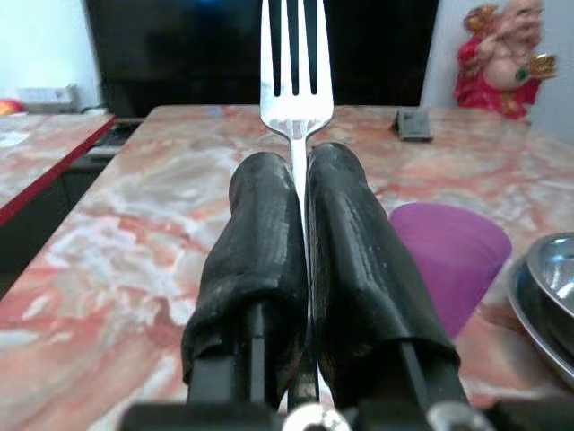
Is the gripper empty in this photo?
No, it isn't.
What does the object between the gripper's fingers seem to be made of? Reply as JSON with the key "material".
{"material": "metal"}
How far apart are the fork at pixel (298, 112) and pixel (173, 350) in real space, point to point? I need it in cm.
21.4
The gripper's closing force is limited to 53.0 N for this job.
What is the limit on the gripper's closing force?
53.0 N
Report the depth value at pixel (97, 67). I need it in cm.
110.3
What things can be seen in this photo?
A fork held in black gripper fingers, a purple cup, shiny metal dishes, a small grey object, a red and gold figurine and a dark screen-like panel around a marbled tabletop.
How far away does the fork at pixel (298, 112) sit from the point where this was shot? I need it in cm.
11.5
